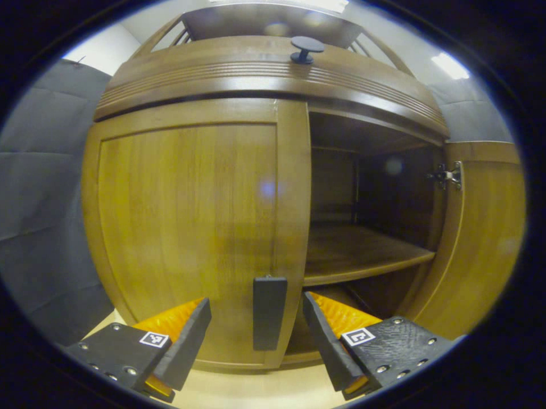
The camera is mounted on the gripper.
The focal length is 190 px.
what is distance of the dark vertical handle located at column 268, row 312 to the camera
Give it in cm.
About 17.6 cm.
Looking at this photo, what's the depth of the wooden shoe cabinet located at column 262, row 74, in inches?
About 7.2 in.
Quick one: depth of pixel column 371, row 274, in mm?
About 253 mm.
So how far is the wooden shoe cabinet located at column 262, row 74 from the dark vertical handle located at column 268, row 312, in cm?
About 34.0 cm.
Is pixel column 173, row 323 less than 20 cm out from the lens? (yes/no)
Yes.
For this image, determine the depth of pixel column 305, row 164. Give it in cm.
About 20.2 cm.
